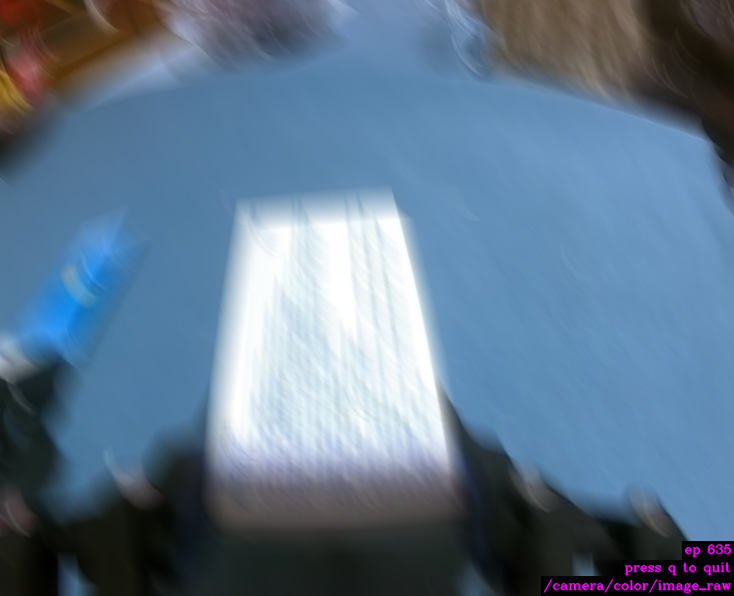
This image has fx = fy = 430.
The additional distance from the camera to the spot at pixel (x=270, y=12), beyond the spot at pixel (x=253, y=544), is 0.305 meters.
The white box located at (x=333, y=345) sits 0.108 meters from the camera.
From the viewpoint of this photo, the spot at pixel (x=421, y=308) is 0.116 meters away.
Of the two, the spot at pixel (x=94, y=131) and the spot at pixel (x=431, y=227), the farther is the spot at pixel (x=94, y=131).
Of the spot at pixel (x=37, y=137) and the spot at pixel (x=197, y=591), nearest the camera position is the spot at pixel (x=197, y=591).
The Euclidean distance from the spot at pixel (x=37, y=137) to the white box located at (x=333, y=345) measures 0.562 meters.
